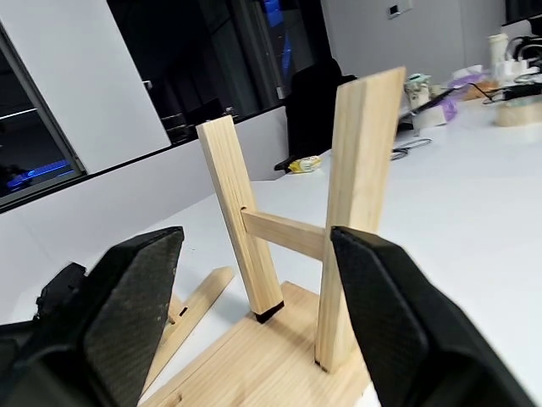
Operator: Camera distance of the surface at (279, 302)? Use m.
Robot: 0.298 m.
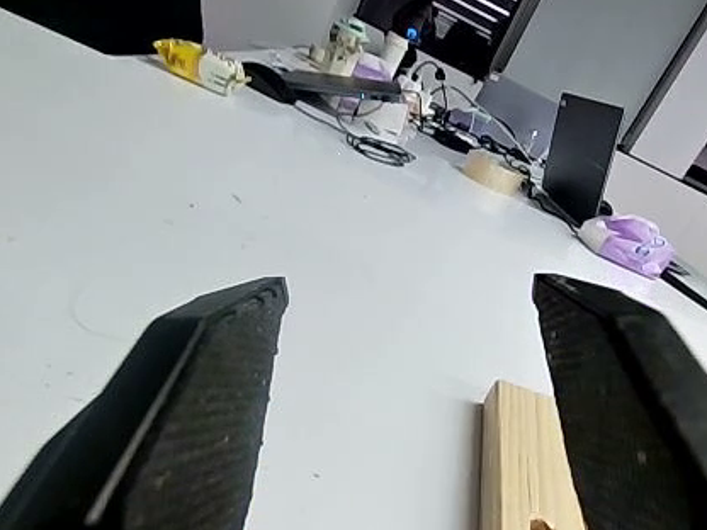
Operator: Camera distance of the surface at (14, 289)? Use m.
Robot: 0.209 m.
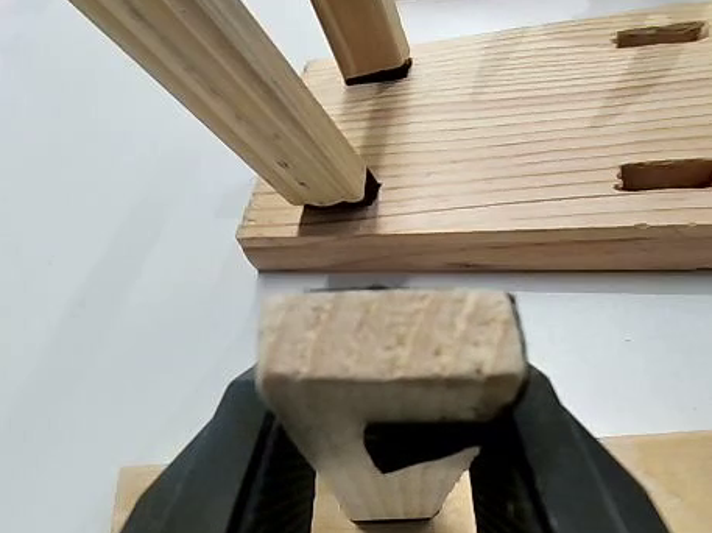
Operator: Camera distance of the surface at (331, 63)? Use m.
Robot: 0.289 m.
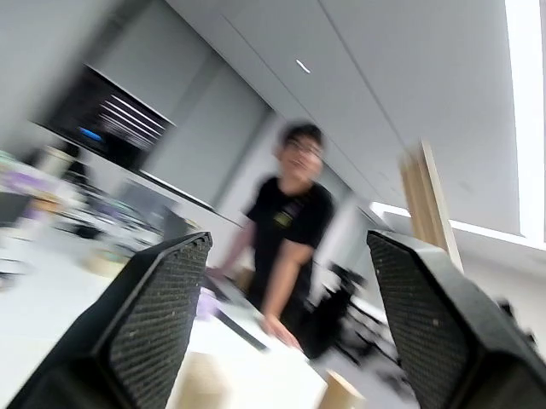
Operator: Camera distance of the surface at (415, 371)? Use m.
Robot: 0.069 m.
